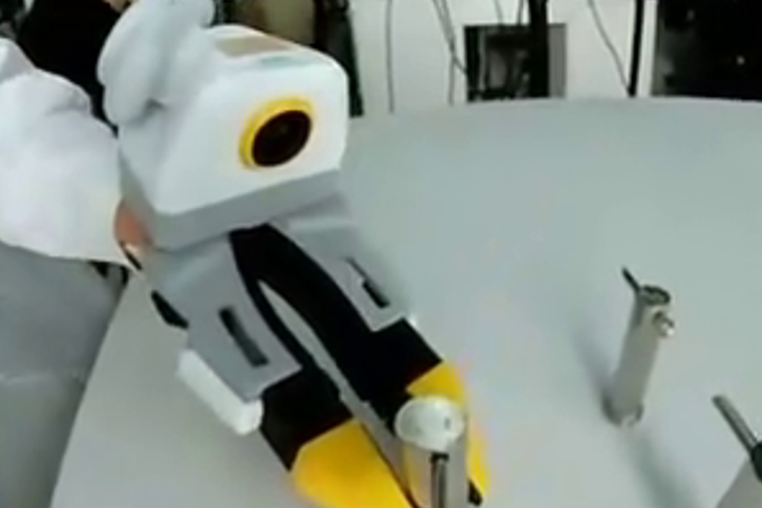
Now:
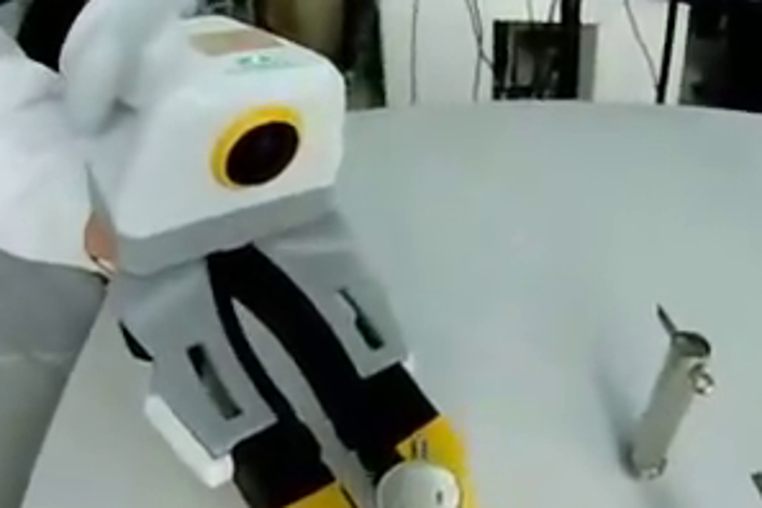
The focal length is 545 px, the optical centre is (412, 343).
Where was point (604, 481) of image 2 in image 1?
[589, 429]
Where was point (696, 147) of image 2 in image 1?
[667, 132]
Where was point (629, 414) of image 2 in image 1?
[606, 369]
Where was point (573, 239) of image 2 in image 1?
[548, 225]
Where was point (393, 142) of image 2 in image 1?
[376, 147]
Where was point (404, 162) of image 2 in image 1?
[387, 165]
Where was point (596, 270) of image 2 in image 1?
[571, 250]
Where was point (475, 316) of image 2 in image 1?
[463, 296]
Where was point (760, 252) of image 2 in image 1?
[725, 226]
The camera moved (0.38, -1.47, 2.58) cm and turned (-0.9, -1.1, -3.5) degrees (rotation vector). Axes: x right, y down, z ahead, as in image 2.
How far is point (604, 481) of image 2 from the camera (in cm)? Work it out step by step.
In image 1: (589, 429)
Lens distortion: too large to triangulate
Estimated depth ≈ 18.9 cm
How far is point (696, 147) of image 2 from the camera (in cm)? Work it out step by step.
In image 1: (667, 132)
Lens distortion: too large to triangulate
Estimated depth ≈ 42.9 cm
